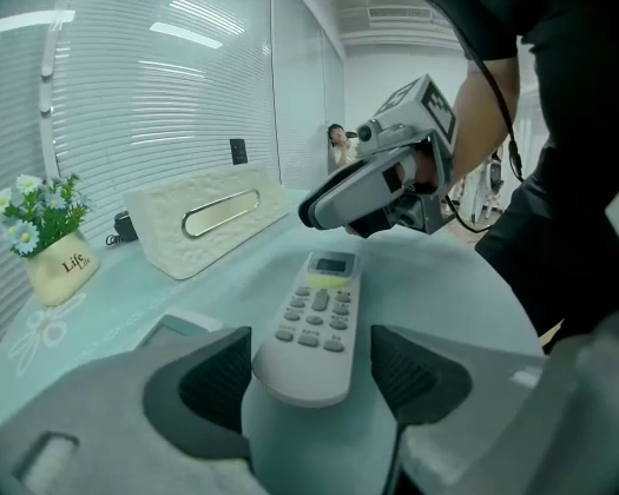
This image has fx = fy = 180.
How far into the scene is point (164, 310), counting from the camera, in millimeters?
Approximately 135 millimeters.
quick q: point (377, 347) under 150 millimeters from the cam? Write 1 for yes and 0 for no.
1
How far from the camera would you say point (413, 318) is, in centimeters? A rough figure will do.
Approximately 12 centimeters.
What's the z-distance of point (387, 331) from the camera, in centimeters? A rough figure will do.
Approximately 7 centimeters.
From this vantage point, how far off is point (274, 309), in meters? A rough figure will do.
Approximately 0.14 meters.
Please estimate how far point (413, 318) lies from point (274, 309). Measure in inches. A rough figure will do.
Approximately 4 inches.
